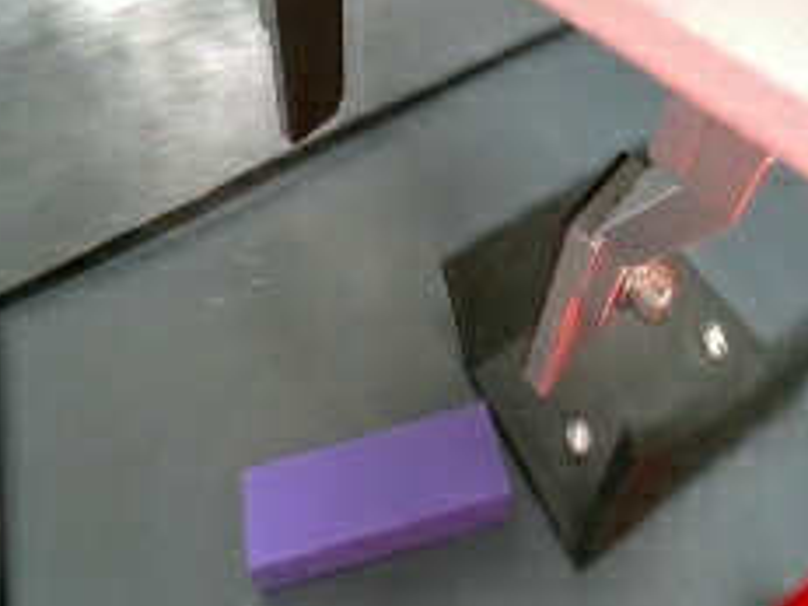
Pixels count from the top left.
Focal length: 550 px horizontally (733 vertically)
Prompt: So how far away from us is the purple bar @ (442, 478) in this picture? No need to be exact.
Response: 0.21 metres

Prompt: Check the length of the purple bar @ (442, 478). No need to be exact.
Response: 0.10 metres

